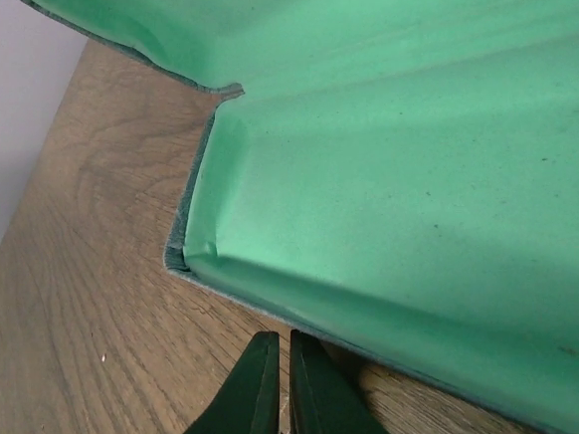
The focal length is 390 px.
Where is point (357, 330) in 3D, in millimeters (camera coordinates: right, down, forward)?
(15, 25, 86)

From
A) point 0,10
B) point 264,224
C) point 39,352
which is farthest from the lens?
point 0,10

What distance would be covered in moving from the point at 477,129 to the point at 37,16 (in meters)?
0.586

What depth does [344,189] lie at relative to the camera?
105 mm

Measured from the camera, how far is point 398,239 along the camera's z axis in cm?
8.9

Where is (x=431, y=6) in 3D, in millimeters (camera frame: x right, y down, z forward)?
(30, -44, 81)

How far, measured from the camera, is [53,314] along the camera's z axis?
0.254 meters

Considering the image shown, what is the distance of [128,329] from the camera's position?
17.4 cm

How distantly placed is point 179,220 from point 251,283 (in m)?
0.041

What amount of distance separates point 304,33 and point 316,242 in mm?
55

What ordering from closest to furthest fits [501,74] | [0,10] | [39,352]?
[501,74]
[39,352]
[0,10]

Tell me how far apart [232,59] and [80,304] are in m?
0.181

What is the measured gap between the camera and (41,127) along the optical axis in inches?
20.12

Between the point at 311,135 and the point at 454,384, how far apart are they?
0.253 feet

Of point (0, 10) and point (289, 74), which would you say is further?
point (0, 10)

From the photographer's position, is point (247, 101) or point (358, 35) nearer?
point (358, 35)

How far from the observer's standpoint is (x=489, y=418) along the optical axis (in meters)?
0.071

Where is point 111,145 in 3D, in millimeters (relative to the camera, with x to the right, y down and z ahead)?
(-128, -51, 274)

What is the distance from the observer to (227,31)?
111mm

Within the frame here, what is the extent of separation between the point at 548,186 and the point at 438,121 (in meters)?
0.028

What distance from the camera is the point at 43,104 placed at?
0.506m

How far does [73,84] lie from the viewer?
0.455m

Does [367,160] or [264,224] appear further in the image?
[264,224]
